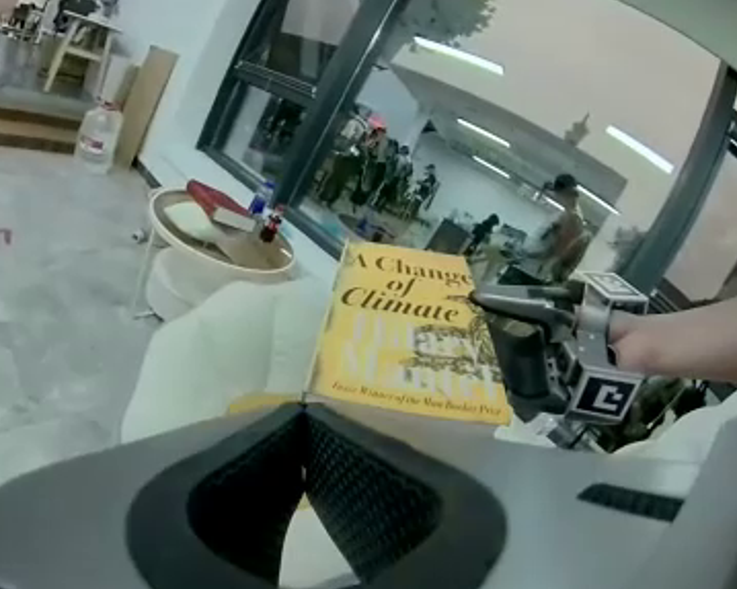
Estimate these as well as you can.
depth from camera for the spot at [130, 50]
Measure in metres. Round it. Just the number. 1.48
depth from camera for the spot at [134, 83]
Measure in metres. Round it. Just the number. 1.49
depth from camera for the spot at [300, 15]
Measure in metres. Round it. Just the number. 1.30
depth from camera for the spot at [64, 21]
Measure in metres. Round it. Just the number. 0.96
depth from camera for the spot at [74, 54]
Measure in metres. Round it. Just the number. 1.17
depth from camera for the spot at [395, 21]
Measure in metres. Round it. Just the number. 1.16
